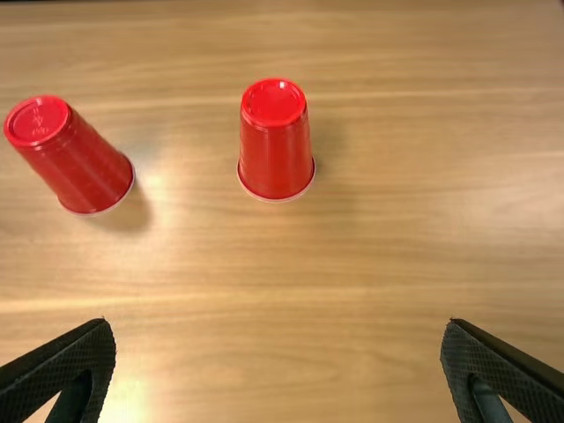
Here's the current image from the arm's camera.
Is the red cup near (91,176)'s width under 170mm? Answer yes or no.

yes

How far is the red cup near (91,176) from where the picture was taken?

0.365m

